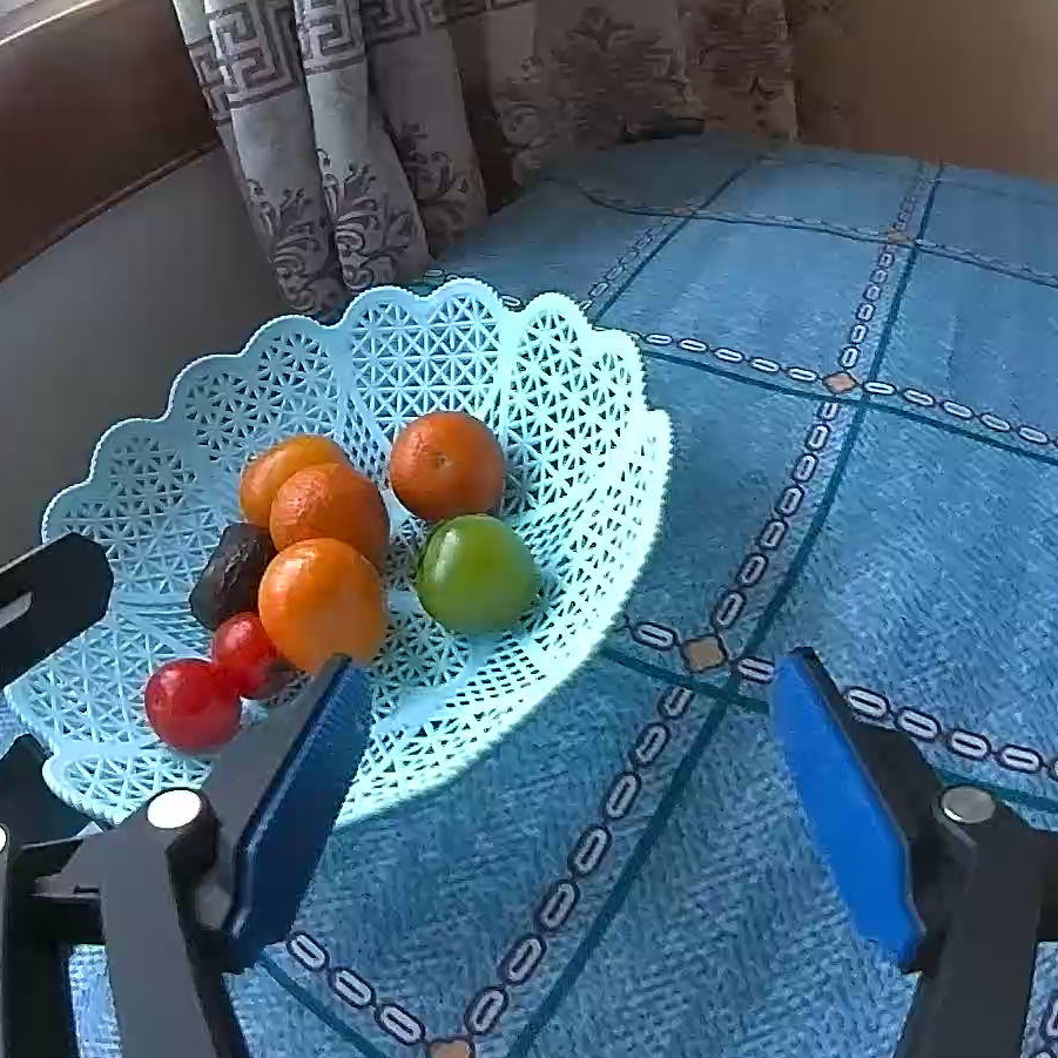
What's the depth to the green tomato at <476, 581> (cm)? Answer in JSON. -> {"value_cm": 19.8}
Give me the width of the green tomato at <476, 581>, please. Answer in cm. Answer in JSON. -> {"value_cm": 3.4}
